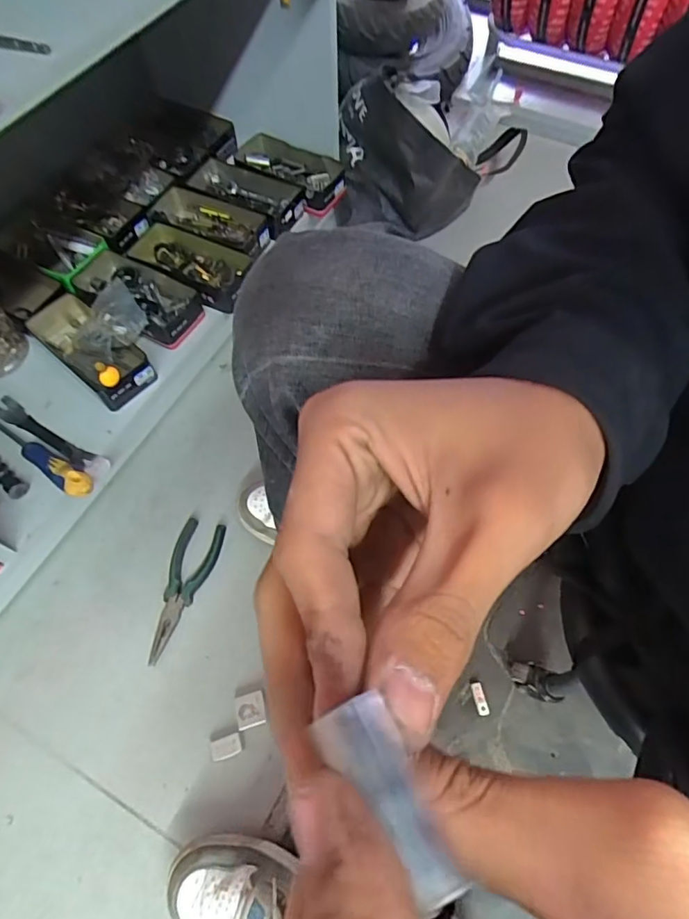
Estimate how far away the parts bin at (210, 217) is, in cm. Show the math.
Edge pixels: (157, 200), (270, 242)
True size ≈ 20.9 cm
Size in pixels = sqrt((270 - 157)^2 + (242 - 200)^2) = 121 px
Focal length ≈ 520 px
Distance from the camera = focal length * true size / size in pixels = 520 * 20.9 / 121 = 89.8 cm
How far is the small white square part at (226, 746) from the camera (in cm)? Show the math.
Edge pixels: (210, 753), (242, 742)
True size ≈ 4.0 cm
Size in pixels = sqrt((242 - 210)^2 + (753 - 742)^2) = 34 px
Distance from the camera = focal length * true size / size in pixels = 520 * 4.0 / 34 = 61.2 cm
